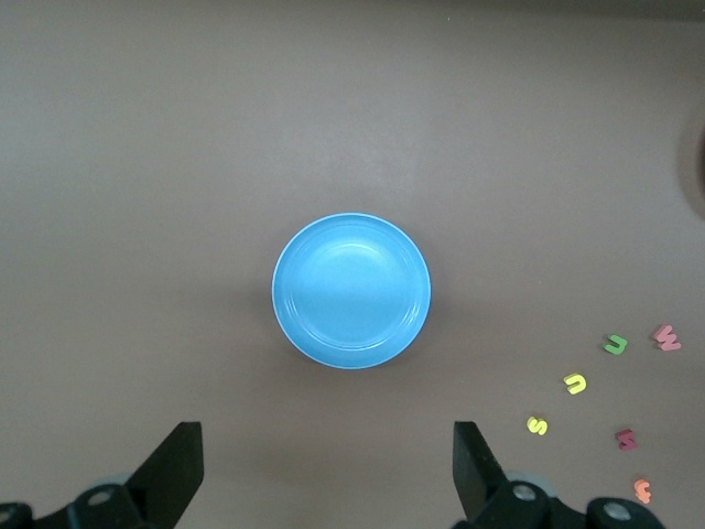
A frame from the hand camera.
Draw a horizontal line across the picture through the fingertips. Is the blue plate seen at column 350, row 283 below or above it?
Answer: Above.
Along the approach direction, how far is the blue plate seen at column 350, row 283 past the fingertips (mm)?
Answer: 387 mm.
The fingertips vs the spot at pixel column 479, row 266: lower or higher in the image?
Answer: Lower.
